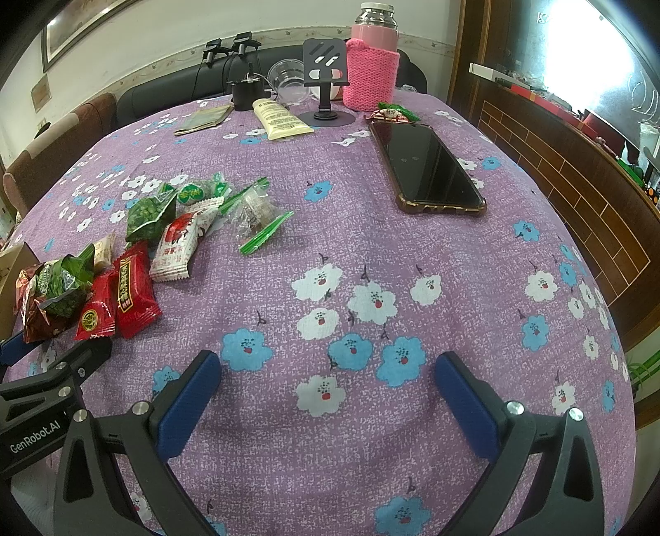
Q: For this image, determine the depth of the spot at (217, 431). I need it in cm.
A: The spot at (217, 431) sits about 8.9 centimeters away.
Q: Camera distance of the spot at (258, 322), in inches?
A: Roughly 4.8 inches from the viewpoint.
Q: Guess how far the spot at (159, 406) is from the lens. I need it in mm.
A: Depth: 60 millimeters.
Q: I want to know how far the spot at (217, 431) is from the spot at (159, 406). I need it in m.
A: ~0.039 meters
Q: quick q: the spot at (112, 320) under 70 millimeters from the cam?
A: nope
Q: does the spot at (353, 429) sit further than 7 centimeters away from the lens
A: yep
